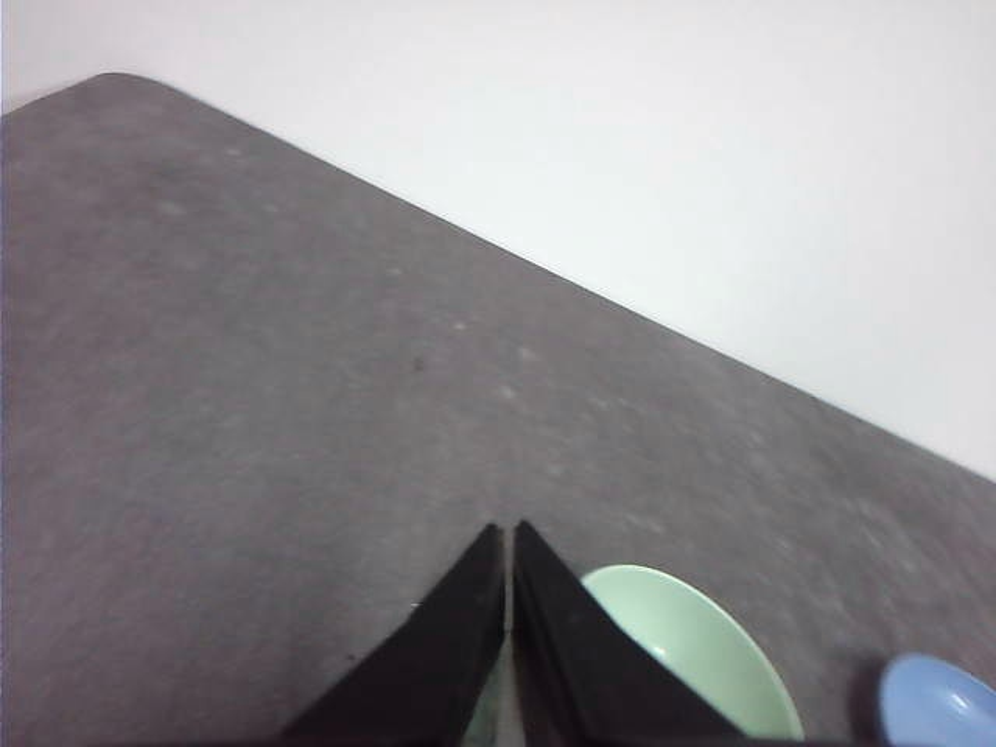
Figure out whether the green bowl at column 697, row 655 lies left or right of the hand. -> Right.
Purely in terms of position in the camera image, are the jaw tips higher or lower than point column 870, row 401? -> Lower.
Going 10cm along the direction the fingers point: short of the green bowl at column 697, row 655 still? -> Yes.
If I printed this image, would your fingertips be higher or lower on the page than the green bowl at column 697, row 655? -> Higher.
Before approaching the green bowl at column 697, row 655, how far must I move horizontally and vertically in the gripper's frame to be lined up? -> 10.2cm to the right, then 21.0cm down.
